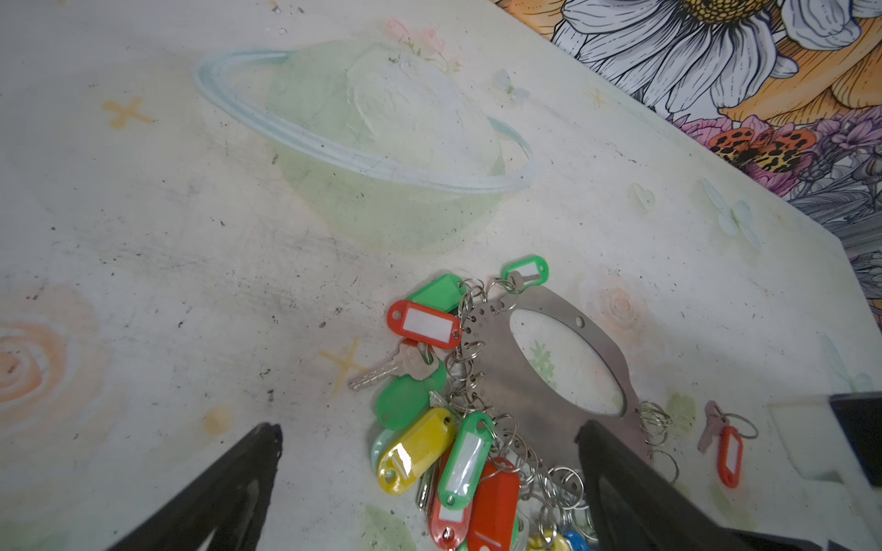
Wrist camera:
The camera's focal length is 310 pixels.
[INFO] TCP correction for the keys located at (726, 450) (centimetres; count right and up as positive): [25.4, -16.2]
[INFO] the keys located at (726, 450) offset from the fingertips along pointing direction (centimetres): 10.4
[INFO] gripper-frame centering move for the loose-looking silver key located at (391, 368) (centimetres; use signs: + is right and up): [-2.2, -4.8]
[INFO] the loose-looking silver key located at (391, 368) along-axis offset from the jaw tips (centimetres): 8.0
